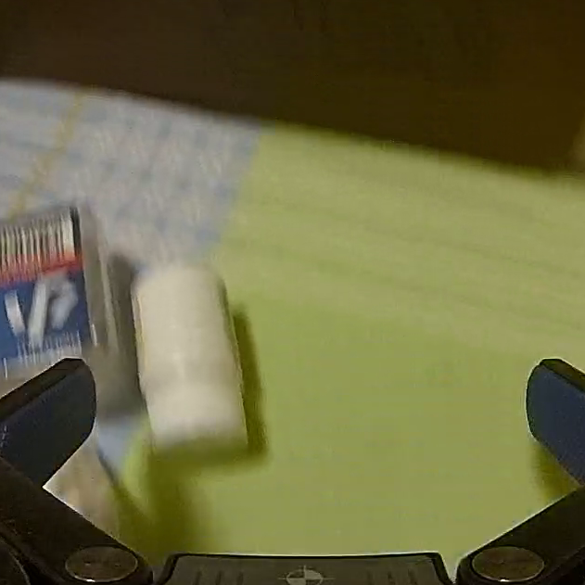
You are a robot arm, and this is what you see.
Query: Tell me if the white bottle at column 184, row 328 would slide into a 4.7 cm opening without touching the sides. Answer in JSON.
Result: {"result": true}
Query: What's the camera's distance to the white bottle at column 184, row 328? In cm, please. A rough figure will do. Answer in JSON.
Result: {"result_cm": 17}
